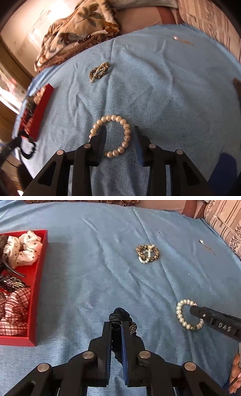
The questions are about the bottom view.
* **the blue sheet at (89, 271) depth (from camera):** 26.9 centimetres
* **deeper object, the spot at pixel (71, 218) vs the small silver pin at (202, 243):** the small silver pin at (202, 243)
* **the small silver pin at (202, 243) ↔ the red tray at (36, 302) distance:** 55.5 centimetres
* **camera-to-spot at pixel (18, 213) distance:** 32.9 centimetres
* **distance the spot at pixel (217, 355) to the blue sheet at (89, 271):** 30.0 centimetres
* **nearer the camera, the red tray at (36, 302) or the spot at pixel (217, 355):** the red tray at (36, 302)
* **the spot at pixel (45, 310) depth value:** 20.3 centimetres
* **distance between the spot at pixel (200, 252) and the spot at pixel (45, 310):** 46.7 centimetres
